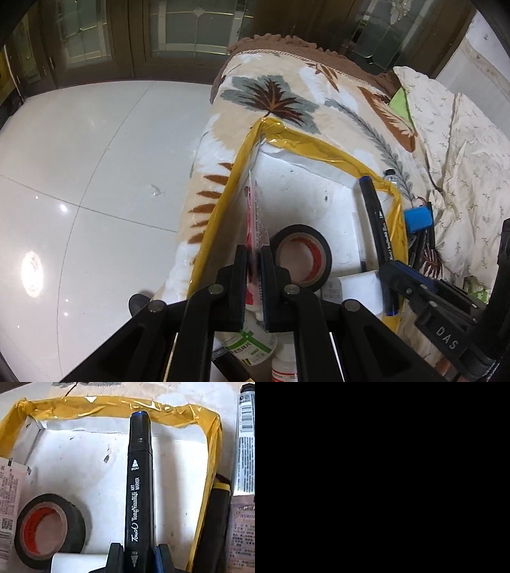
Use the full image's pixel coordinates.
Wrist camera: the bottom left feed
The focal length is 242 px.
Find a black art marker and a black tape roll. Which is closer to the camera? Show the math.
Black art marker: at (139, 489), depth ≈ 13.4 cm
Black tape roll: at (51, 528), depth ≈ 18.6 cm
Comparison: 13.4 < 18.6
Closer to the camera: black art marker
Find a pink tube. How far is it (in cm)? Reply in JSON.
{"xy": [2, 501], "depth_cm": 17.9}
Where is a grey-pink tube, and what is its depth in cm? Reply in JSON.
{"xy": [254, 481], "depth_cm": 15.4}
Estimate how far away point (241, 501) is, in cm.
15.0
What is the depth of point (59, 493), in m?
0.200
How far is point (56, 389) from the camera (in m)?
0.288
